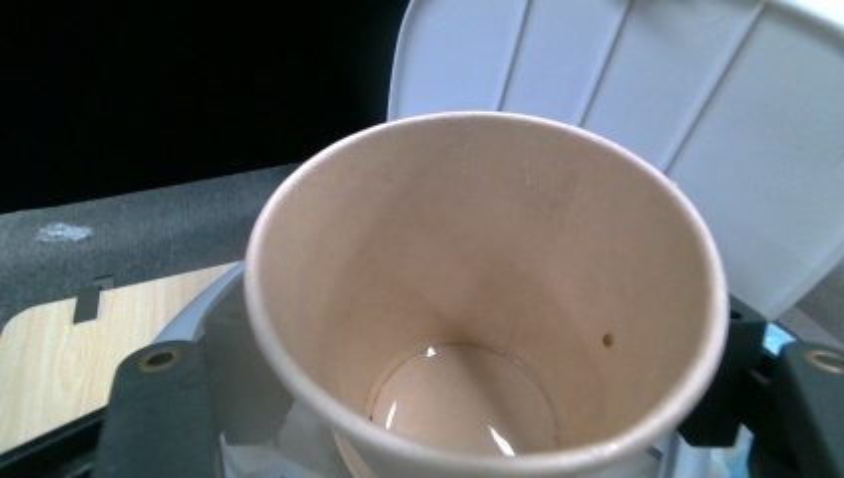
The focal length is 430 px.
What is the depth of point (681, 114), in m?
0.137
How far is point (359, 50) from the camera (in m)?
1.260
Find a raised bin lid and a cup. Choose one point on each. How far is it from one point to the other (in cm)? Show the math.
Raised bin lid: at (618, 90), depth ≈ 14.6 cm
Cup: at (478, 299), depth ≈ 13.9 cm
Gap in the image plane ≈ 8.5 cm
Depth gap = 14.6 - 13.9 = 0.7 cm
Distance = √(gap in the image plane² + depth gap²) = √(8.5² + 0.7²) = 8.5 cm
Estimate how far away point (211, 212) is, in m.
1.484
